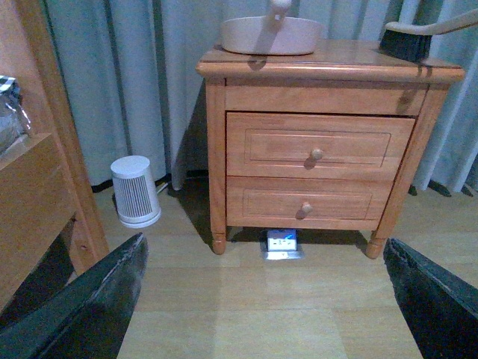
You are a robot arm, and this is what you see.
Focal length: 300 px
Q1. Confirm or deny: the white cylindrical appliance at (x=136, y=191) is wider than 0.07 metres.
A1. yep

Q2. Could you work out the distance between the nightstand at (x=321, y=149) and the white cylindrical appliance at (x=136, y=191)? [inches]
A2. around 20.9 inches

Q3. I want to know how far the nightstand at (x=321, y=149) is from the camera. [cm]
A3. around 61.9 centimetres

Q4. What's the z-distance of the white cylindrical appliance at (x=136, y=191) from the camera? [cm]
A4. around 85.5 centimetres

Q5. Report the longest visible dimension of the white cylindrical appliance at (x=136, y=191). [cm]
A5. around 21.9 centimetres

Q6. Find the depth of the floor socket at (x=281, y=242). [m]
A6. around 0.793 metres

